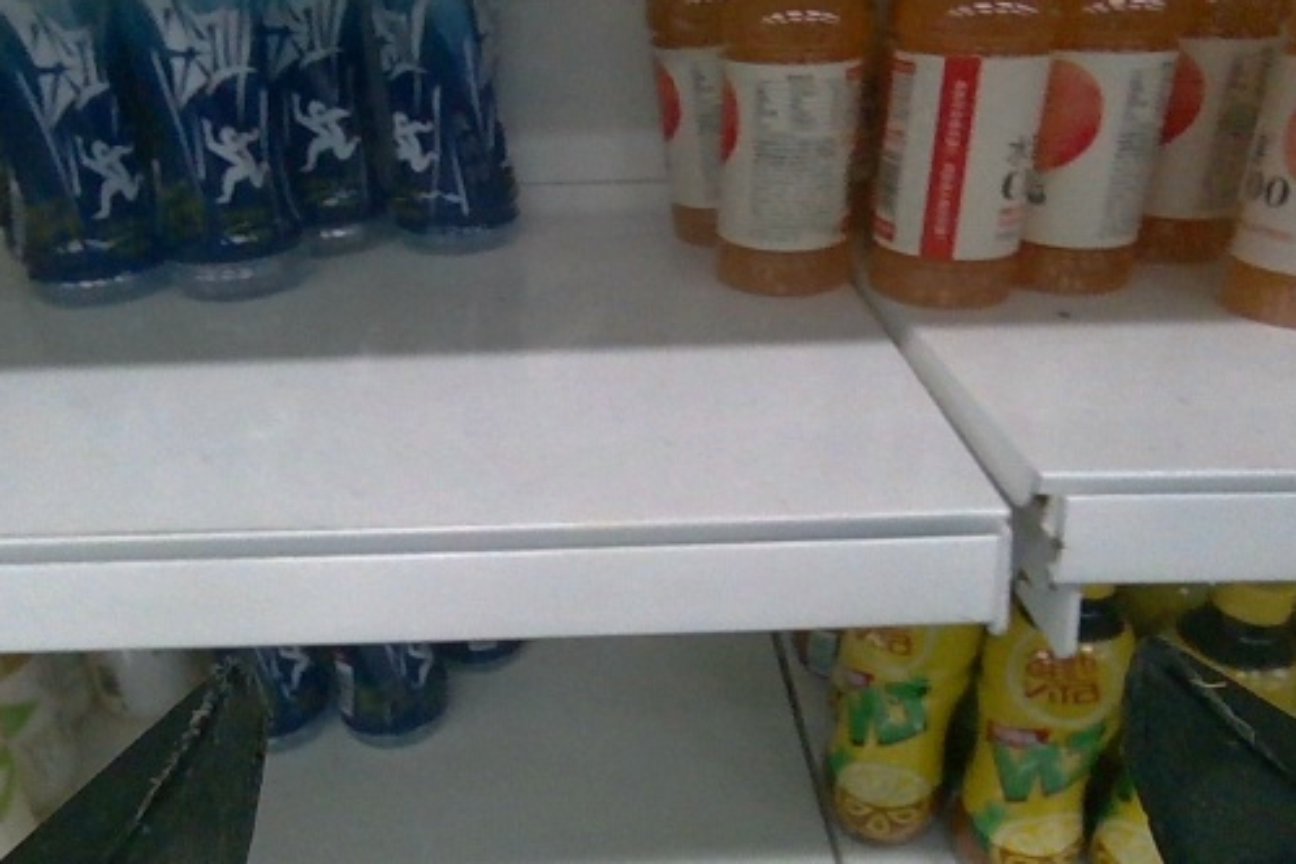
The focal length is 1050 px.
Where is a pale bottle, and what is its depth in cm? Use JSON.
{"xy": [977, 16], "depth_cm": 40.8}
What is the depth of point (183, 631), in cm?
34.2
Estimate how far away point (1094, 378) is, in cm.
39.3
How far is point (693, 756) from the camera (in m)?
0.64
